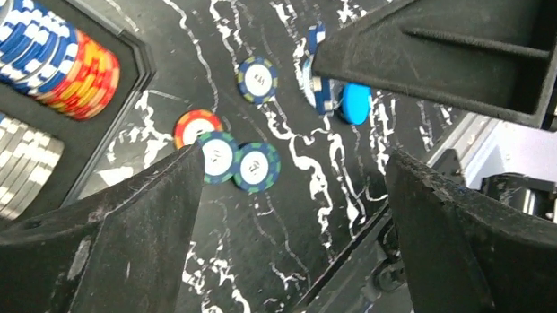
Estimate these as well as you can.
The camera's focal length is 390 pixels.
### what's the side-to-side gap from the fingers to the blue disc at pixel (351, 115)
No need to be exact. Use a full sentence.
The horizontal offset in the image from the tool tip to the blue disc at pixel (351, 115) is 6 centimetres right.

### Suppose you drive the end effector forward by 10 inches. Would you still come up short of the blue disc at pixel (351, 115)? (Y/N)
N

